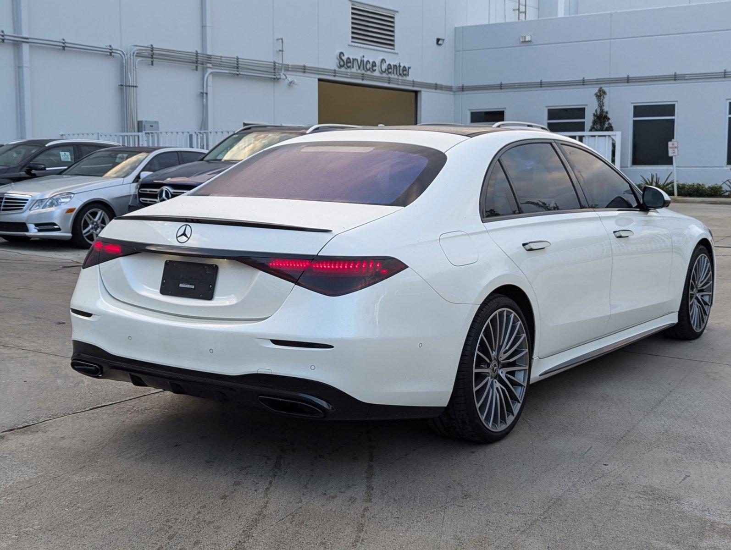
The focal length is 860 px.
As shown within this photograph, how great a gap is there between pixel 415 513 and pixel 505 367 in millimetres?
1161

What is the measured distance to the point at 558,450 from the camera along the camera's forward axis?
4.27 meters

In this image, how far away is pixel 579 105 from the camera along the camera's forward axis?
101ft

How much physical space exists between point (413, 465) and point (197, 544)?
1210 mm

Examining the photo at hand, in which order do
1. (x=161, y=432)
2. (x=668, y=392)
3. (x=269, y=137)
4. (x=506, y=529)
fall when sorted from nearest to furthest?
(x=506, y=529) → (x=161, y=432) → (x=668, y=392) → (x=269, y=137)

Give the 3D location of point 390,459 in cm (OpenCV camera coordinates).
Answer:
(12, 89, 413)

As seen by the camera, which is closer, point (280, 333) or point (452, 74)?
point (280, 333)

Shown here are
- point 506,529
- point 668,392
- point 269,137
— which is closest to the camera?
point 506,529

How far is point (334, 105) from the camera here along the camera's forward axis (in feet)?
98.7

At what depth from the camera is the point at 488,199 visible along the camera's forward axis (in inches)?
175

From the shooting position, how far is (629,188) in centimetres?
602

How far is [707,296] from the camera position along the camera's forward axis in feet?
22.9

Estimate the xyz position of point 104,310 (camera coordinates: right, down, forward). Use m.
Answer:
(-1.22, 0.16, 4.03)

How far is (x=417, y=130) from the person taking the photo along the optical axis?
4.97 m

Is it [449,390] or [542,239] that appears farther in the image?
[542,239]

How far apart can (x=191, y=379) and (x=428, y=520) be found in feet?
3.90

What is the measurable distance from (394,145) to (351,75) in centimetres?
2423

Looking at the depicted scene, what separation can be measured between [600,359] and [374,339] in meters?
3.23

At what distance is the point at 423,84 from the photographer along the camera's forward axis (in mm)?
31359

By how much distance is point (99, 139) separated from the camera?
21.0 metres

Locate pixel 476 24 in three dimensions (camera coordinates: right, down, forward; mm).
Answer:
(4445, -10037, 34312)

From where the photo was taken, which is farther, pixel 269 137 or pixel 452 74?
pixel 452 74

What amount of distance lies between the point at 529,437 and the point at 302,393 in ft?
4.84
